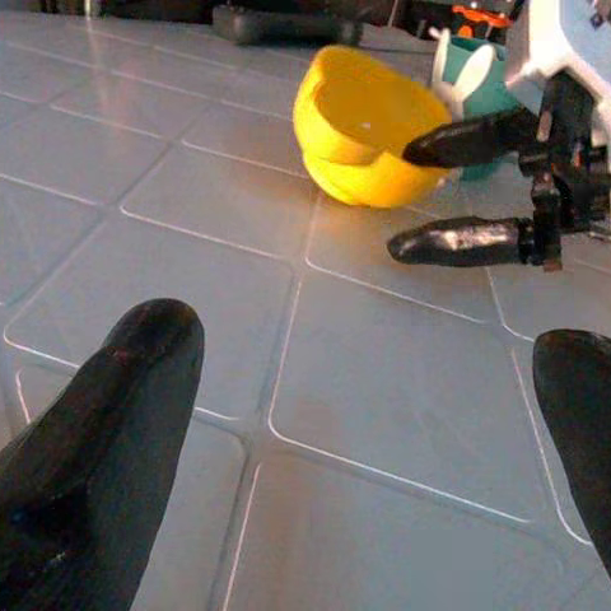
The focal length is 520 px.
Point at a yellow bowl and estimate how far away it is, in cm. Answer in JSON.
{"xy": [363, 127], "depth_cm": 32.2}
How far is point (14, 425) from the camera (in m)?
0.160
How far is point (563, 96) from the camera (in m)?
0.200
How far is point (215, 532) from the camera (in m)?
0.145
